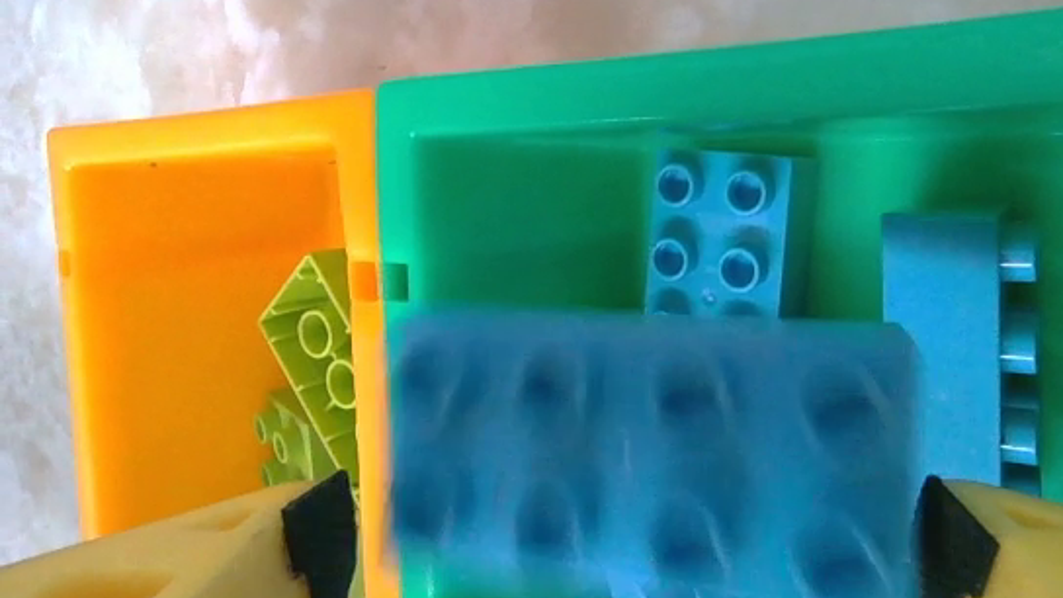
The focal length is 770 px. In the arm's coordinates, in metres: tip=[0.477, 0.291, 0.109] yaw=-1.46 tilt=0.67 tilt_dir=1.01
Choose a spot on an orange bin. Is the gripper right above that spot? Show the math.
Orange bin: at (188, 215)
Spot straight below the gripper: (848, 363)
Gap right in the picture ~ -0.167 m
Gap up in the picture ~ 0.033 m
Picture right, in the arm's axes = (cos(yaw), sin(yaw)) = (cos(-1.46), sin(-1.46)) = (0.111, -0.994)
Picture up, in the arm's axes = (-sin(yaw), cos(yaw)) = (0.994, 0.111)
Move = gap right * picture right + gap up * picture up = -0.167 * (0.111, -0.994) + 0.033 * (0.994, 0.111) = (0.014, 0.170) m
Target = tip + move = (0.477, 0.291) + (0.014, 0.170) = (0.491, 0.461) m
Distance to move = sqrt(0.014**2 + 0.170**2) = 0.171 m
Lined up (within 0.02 m)? 0.171 >= 0.02, so no
